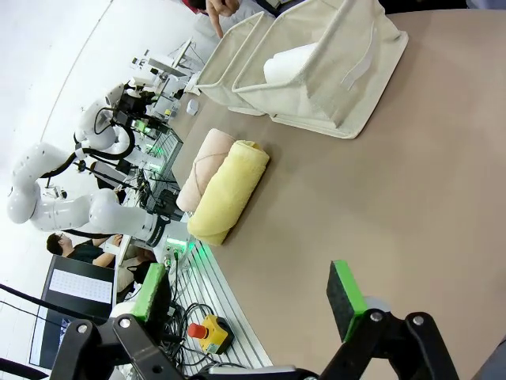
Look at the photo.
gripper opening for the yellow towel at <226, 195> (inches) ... 3
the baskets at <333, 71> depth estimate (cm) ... 34
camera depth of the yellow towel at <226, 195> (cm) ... 54
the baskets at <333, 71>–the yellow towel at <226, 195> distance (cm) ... 30
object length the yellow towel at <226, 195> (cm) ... 23
